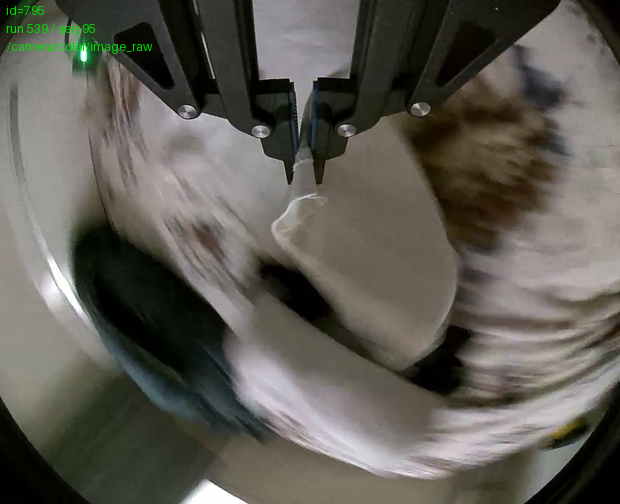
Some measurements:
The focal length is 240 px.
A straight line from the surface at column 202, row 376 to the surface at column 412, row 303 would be 56.7 centimetres long.
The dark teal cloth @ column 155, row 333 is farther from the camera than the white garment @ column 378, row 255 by 28.7 centimetres.
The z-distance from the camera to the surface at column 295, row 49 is 16.9 centimetres.
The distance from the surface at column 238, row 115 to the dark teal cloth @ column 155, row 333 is 57.0 centimetres.
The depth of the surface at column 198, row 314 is 48.9 centimetres.
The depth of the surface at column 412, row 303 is 15.8 centimetres.
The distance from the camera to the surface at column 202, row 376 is 49.2 centimetres.
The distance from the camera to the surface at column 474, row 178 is 16.7 centimetres.
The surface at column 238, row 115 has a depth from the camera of 7.1 centimetres.
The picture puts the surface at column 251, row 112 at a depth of 7.1 centimetres.
